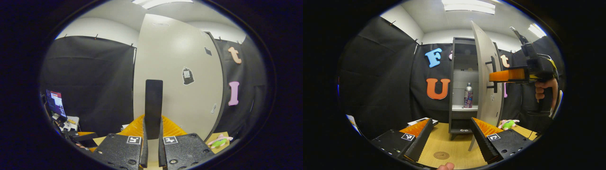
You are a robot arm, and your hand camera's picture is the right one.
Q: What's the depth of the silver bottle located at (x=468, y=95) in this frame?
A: 506 millimeters.
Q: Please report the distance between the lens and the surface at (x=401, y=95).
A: 749 millimeters.
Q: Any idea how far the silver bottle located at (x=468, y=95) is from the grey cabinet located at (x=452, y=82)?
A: 149 millimeters.
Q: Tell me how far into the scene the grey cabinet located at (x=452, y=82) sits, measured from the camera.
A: 481 millimeters.
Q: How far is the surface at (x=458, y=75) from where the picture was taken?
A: 765 millimeters.
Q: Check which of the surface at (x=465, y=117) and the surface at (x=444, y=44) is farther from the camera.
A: The surface at (x=444, y=44).
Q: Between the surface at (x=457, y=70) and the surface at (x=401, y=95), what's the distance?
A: 733 millimeters.
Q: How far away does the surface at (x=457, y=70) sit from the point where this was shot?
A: 775 millimeters.
